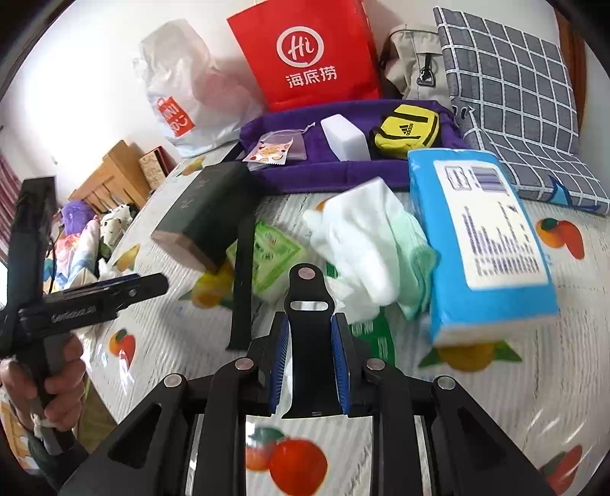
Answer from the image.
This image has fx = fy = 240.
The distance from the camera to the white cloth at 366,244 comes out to 14.9 cm.
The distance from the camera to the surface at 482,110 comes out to 21.4 cm.
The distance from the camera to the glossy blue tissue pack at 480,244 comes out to 11.5 cm.
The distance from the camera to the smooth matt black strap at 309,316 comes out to 11.6 cm.
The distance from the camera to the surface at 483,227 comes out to 11.9 cm.
